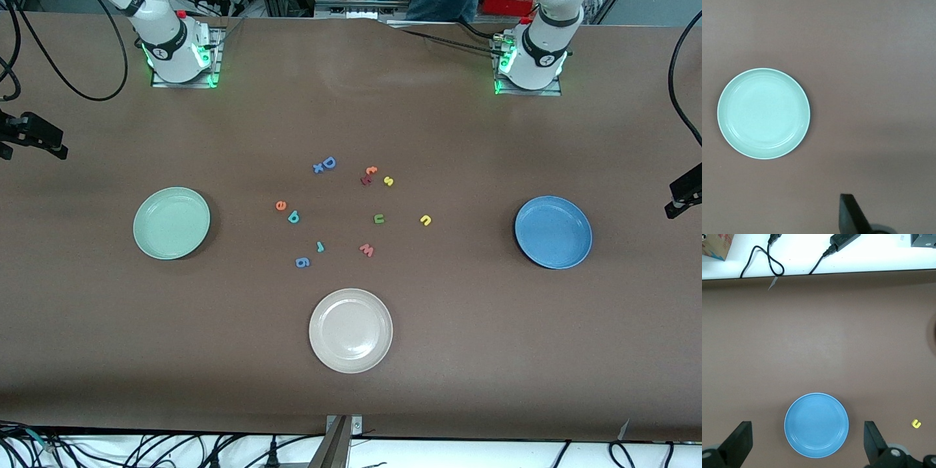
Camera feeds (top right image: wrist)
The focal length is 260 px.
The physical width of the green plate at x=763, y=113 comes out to 20.0 cm.
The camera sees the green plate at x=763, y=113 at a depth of 57.2 cm.
